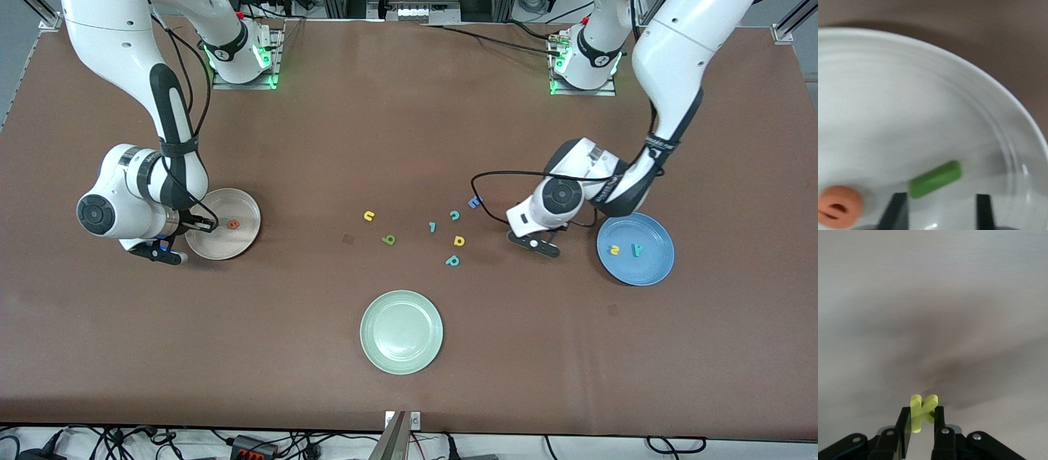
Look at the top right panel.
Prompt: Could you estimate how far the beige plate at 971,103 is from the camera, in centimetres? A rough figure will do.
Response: 16

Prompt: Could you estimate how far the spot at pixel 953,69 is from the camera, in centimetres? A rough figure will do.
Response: 15

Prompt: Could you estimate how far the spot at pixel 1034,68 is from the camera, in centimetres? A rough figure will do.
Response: 16

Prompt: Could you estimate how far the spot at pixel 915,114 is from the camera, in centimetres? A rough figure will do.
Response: 17

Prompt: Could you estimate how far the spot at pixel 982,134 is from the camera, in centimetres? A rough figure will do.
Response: 17

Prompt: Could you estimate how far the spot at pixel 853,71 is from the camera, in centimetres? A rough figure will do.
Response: 16

